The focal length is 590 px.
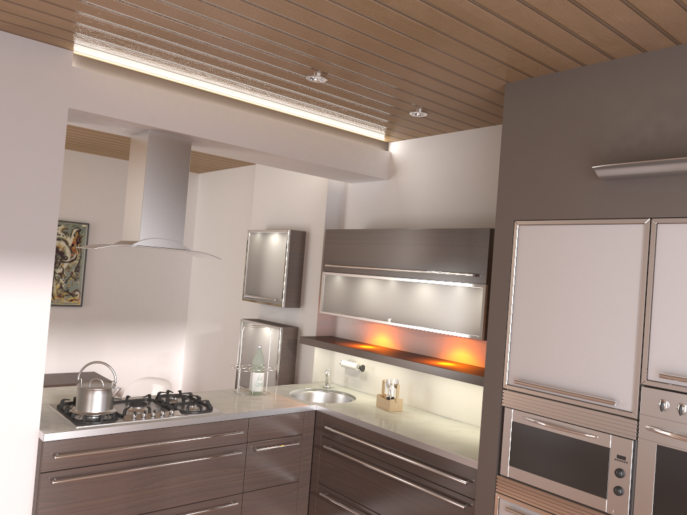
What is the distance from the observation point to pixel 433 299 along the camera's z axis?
3.42 meters

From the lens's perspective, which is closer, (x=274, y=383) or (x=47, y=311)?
(x=47, y=311)

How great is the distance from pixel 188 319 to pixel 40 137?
386cm

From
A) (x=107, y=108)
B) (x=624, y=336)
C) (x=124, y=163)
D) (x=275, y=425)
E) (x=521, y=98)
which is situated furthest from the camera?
(x=124, y=163)

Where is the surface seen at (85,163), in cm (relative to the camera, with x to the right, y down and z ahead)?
(-247, -90, 569)

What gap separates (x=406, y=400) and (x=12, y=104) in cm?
281

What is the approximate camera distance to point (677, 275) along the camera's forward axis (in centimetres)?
218

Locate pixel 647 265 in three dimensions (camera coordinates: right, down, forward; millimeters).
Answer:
(1155, 29, 2263)

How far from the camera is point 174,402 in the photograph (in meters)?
3.50

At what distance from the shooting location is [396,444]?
3216mm

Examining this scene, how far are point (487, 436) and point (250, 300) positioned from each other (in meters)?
2.63

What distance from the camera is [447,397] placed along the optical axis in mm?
3683

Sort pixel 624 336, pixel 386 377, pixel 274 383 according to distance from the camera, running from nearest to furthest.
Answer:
pixel 624 336 < pixel 386 377 < pixel 274 383

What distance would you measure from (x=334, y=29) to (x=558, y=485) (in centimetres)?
206

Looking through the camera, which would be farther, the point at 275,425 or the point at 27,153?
the point at 275,425

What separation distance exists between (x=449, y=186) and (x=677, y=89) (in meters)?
1.68

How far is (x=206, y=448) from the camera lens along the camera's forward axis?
3274 millimetres

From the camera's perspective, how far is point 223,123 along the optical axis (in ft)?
11.0

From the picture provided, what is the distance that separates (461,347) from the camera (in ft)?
11.9

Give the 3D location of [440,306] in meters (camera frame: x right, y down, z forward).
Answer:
(0.55, 0.28, 3.38)

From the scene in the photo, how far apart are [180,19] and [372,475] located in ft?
8.25

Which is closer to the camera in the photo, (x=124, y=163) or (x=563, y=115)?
(x=563, y=115)

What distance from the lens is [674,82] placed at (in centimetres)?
223
